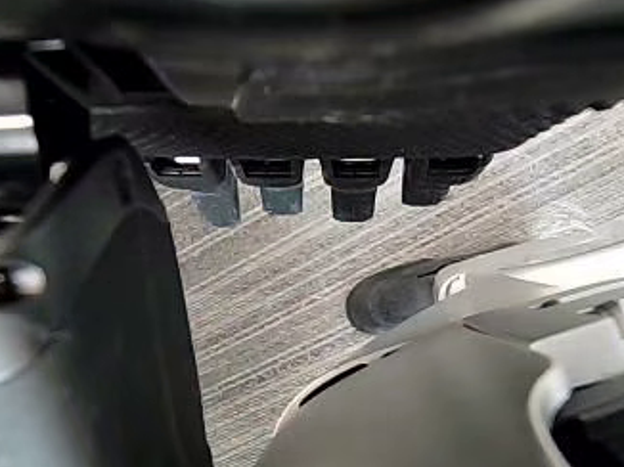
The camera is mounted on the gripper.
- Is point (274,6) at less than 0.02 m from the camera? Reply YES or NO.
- NO
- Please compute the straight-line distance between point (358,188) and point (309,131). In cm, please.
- about 4.9 cm
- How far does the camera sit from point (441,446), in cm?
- about 8.0 cm
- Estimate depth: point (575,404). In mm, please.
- about 92 mm
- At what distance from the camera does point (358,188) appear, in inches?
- about 5.0 in
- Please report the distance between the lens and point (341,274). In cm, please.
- about 63.9 cm
